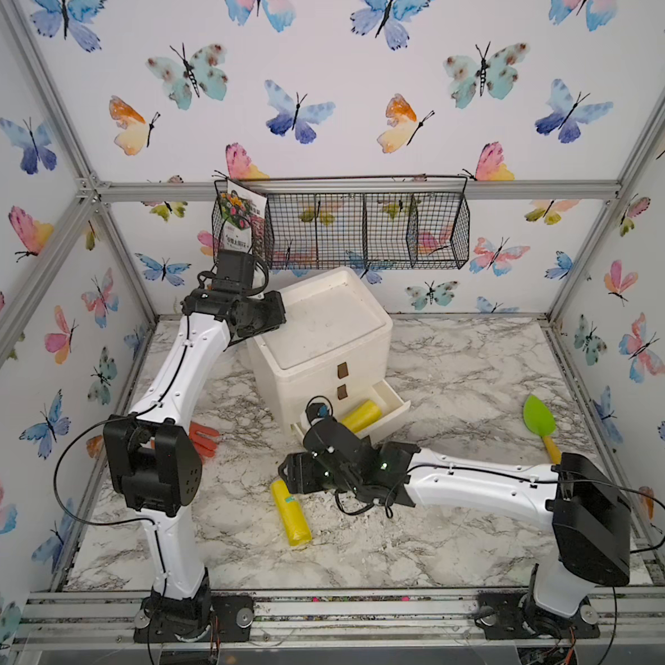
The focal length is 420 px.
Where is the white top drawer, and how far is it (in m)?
(341, 368), 0.855 m
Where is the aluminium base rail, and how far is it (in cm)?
(39, 621), 76.1 cm
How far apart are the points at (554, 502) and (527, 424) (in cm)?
60.5
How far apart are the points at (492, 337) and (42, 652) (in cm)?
119.3
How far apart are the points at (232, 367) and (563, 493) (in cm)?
83.8
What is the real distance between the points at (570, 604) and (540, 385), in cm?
59.4
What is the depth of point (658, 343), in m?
0.881
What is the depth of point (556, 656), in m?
0.732
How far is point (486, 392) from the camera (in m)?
1.068
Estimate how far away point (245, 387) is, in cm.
107.8
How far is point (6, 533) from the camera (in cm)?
73.2
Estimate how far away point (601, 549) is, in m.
0.430
